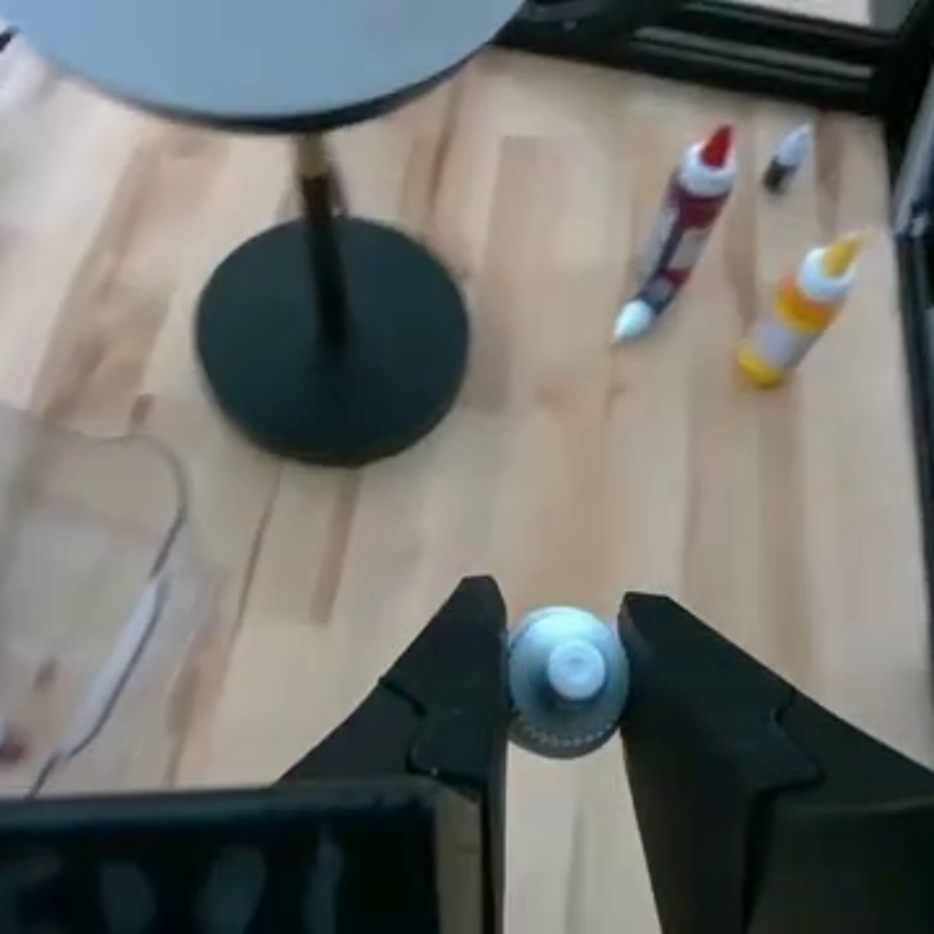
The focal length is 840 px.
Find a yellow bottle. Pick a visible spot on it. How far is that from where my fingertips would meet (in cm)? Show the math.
Where the fingertips would meet: at (572, 622), depth ≈ 11.0 cm
Yellow bottle: at (813, 289), depth ≈ 43.5 cm
Forward = object depth - fingertip depth = 43.5 - 11.0 = 32.5 cm
Right of the fingertips ≈ 15.5 cm
Down from the fingertips ≈ -11.6 cm
Straight-line distance = √(forward² + right² + down²) = √(32.5² + 15.5² + (-11.6)²) = 37.8 cm
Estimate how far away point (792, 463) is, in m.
0.49
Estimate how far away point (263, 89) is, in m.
0.22
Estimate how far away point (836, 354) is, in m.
0.53
